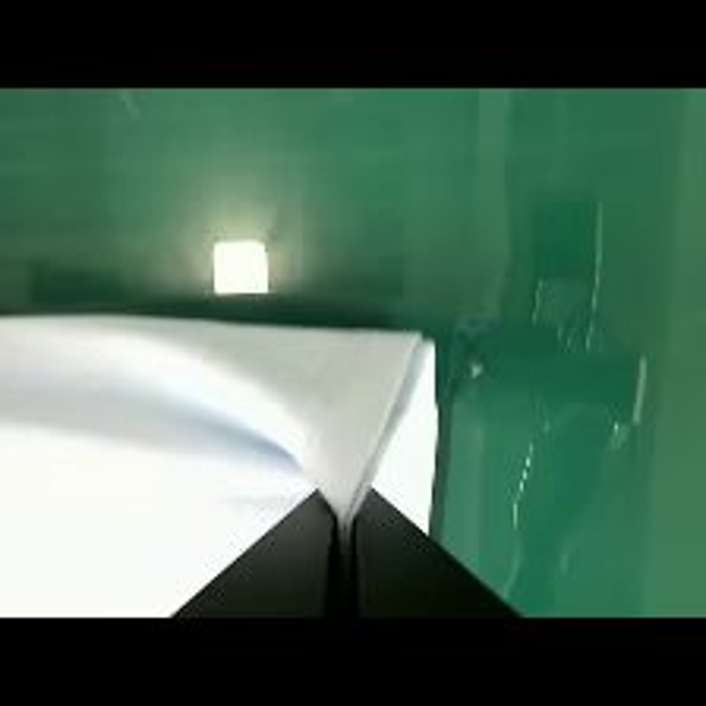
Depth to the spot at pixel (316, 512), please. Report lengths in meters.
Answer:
~0.148 meters
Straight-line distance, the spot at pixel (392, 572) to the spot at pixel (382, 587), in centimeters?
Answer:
~0.5 centimeters
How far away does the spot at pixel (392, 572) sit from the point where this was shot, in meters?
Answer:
~0.119 meters
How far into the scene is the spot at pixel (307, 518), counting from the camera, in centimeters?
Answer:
~14.3 centimeters
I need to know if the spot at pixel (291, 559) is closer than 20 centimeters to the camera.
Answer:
Yes
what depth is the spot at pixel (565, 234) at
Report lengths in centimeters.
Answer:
~22.1 centimeters
